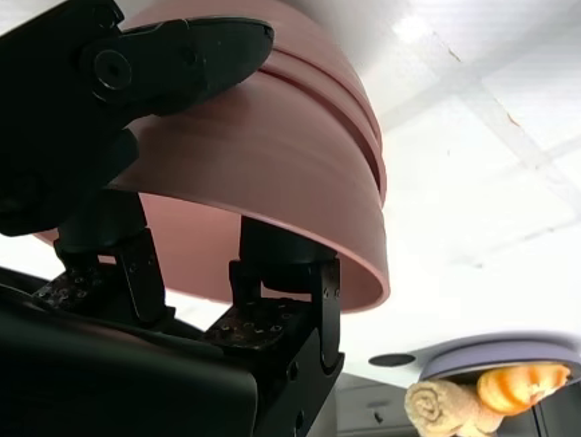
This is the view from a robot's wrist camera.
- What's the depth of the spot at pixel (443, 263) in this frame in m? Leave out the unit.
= 0.427
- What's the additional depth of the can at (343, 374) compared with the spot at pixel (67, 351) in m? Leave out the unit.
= No can in this image
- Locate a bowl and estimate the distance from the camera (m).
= (281, 168), 0.122 m
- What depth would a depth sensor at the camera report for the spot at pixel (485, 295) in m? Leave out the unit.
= 0.478
